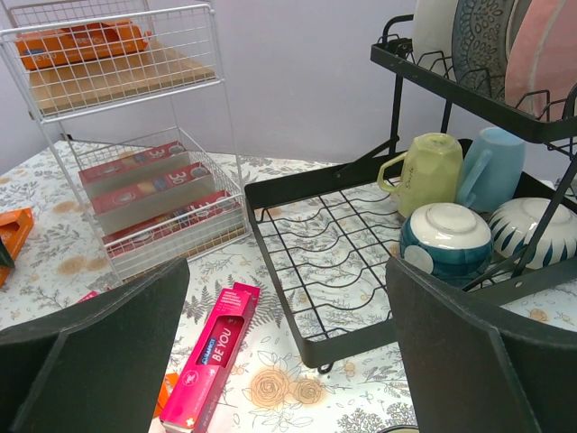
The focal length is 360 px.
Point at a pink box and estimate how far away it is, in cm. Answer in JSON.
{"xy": [189, 409], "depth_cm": 32.0}
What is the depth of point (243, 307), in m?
0.413
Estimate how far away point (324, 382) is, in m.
0.370
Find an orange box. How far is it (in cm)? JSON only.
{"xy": [45, 47], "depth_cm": 44.4}
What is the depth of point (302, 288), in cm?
46.6
